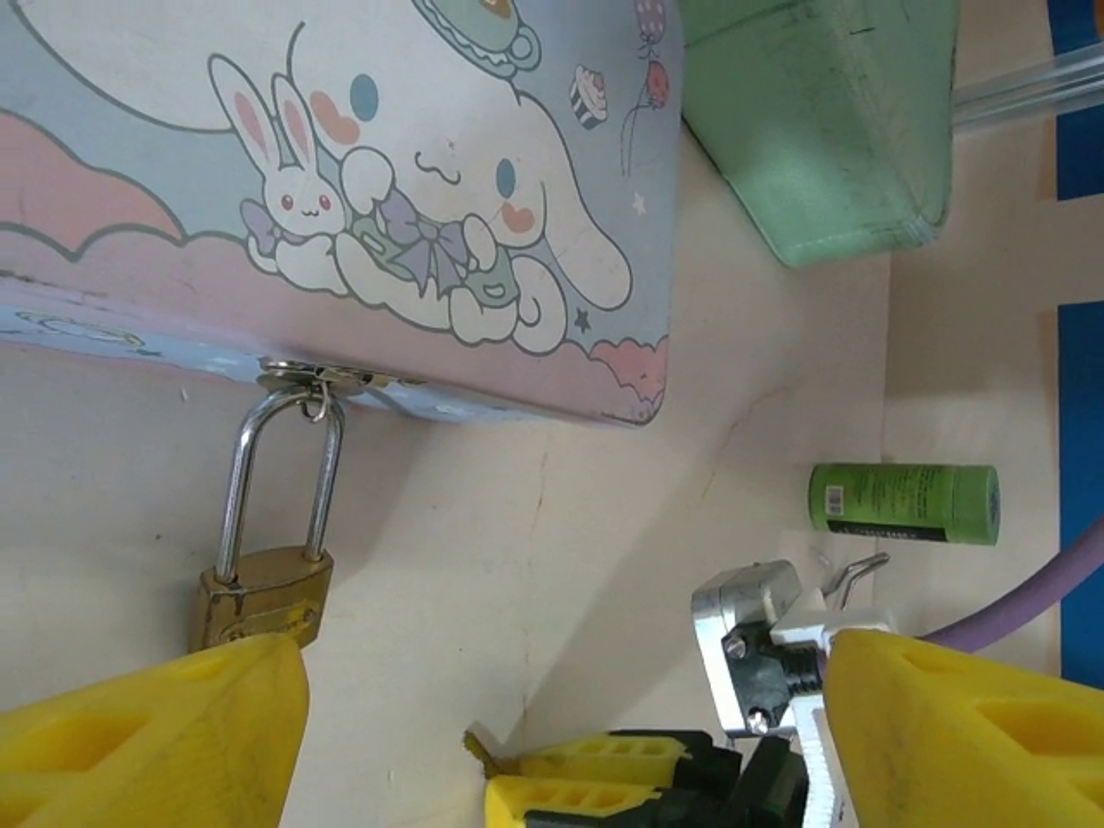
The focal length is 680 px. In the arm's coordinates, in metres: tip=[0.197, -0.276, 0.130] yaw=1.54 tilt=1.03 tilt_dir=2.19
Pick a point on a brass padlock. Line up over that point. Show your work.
Brass padlock: pixel (261, 597)
Spot straight below the gripper: (238, 589)
Error right in the picture ≈ 0.005 m
Error up in the picture ≈ -0.003 m
Picture right, in the arm's axes = (cos(yaw), sin(yaw)) = (cos(1.54), sin(1.54)) = (0.031, 1.000)
Picture up, in the arm's axes = (-sin(yaw), cos(yaw)) = (-1.000, 0.031)
Move = error right × picture right + error up × picture up = 0.005 × (0.031, 1.000) + (-0.003) × (-1.000, 0.031) = (0.003, 0.005) m
New position = tip + move = (0.197, -0.276) + (0.003, 0.005) = (0.200, -0.271) m
Length of the move = √(0.003² + 0.005²) = 0.006 m
Lined up to begin with (within 0.02 m)? 0.006 < 0.02, so yes
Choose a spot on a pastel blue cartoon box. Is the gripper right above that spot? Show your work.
Pastel blue cartoon box: pixel (344, 190)
Spot straight below the gripper: (238, 589)
Error right in the picture ≈ -0.011 m (measured in the arm's xy plane; from this camera angle, the point appears right of the landing spot)
Error up in the picture ≈ 0.073 m
Picture right, in the arm's axes = (cos(yaw), sin(yaw)) = (cos(1.54), sin(1.54)) = (0.031, 1.000)
Picture up, in the arm's axes = (-sin(yaw), cos(yaw)) = (-1.000, 0.031)
Move = error right × picture right + error up × picture up = -0.011 × (0.031, 1.000) + 0.073 × (-1.000, 0.031) = (-0.073, -0.009) m
New position = tip + move = (0.197, -0.276) + (-0.073, -0.009) = (0.124, -0.285) m
Length of the move = √((-0.073)² + (-0.009)²) = 0.074 m
Lined up (within 0.02 m)? 0.074 ≥ 0.02, so no
